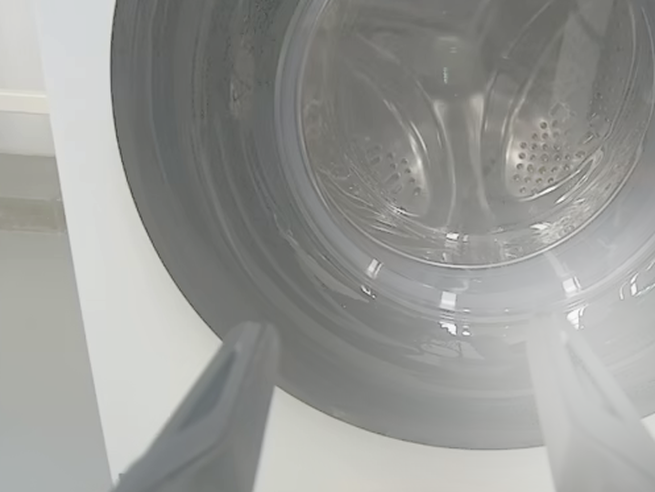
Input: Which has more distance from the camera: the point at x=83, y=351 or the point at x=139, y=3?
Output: point at x=83, y=351
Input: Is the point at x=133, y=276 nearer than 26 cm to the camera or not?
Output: no
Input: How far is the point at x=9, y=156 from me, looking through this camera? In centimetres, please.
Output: 142.4
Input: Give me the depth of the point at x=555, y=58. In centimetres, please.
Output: 41.8
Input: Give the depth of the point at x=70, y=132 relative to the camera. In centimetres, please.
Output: 44.7
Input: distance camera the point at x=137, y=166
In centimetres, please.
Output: 42.3
